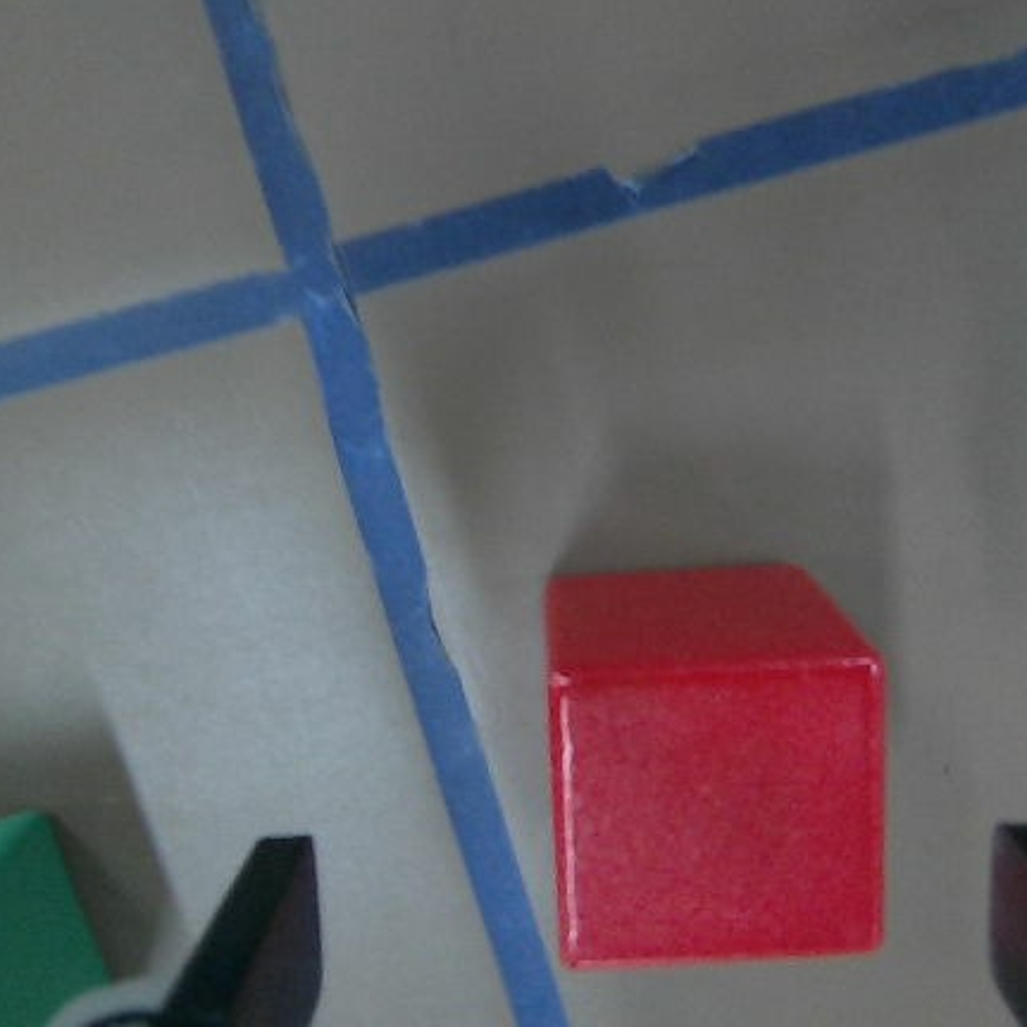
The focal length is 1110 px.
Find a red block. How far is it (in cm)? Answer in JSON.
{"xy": [716, 763], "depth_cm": 16.1}
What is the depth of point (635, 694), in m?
0.159
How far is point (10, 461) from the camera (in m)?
0.199
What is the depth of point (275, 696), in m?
0.208
